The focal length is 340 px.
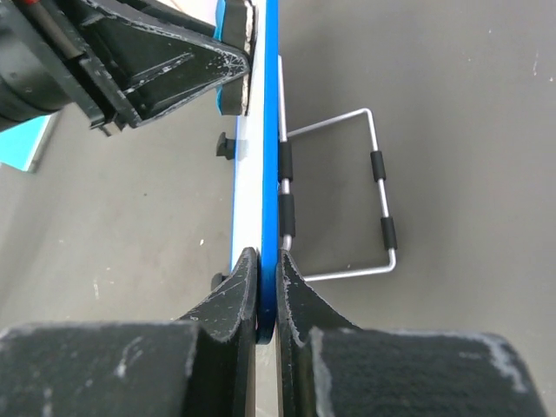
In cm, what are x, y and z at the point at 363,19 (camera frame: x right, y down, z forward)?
(8.9, -20.0, 35.1)

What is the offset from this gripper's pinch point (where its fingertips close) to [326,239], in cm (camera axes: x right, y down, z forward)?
(4.7, 0.5, 15.9)

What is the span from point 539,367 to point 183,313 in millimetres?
307

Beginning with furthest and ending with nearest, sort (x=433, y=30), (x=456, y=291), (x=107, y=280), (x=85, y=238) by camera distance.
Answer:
(x=85, y=238)
(x=107, y=280)
(x=433, y=30)
(x=456, y=291)

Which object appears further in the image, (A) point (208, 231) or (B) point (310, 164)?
(A) point (208, 231)

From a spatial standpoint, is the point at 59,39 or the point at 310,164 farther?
the point at 310,164

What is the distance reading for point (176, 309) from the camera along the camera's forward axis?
0.369 m

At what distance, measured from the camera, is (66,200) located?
0.525 m

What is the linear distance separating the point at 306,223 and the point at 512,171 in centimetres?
16.9

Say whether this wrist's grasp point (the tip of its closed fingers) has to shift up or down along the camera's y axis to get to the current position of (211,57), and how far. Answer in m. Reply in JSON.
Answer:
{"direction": "up", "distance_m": 0.117}

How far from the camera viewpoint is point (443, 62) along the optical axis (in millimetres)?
300

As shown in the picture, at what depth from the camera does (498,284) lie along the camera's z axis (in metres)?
0.239

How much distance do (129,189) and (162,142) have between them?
3.11 inches

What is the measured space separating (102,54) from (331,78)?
0.737 feet

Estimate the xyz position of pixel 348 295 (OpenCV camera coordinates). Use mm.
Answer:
(60, 71, 286)

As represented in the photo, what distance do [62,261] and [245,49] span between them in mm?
438

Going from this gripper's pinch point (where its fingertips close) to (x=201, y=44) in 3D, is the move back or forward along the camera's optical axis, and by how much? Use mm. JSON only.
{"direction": "forward", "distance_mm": 58}

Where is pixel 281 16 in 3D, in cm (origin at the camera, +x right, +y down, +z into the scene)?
(0.5, -23.6, 40.7)

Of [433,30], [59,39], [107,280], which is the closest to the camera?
[59,39]

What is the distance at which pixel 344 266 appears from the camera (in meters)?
0.294

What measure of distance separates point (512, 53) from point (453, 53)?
0.044 meters

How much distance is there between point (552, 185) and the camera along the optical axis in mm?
239

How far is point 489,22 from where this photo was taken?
290 mm

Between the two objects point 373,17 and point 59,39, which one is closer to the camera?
point 59,39

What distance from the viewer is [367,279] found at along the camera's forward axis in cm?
28.2

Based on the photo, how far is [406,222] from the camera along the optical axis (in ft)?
0.917

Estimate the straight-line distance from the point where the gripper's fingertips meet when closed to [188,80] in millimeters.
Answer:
138
